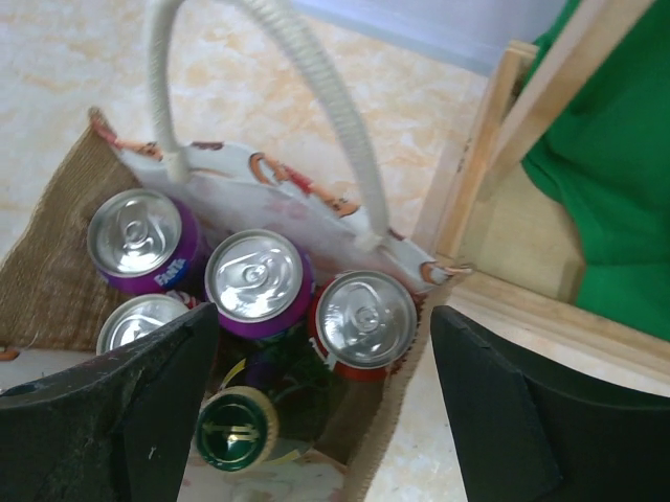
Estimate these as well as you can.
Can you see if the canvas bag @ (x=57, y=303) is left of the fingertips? Yes
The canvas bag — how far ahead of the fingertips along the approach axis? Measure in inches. Approximately 2 inches
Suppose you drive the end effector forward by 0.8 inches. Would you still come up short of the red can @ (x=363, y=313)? Yes
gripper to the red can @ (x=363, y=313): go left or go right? Right
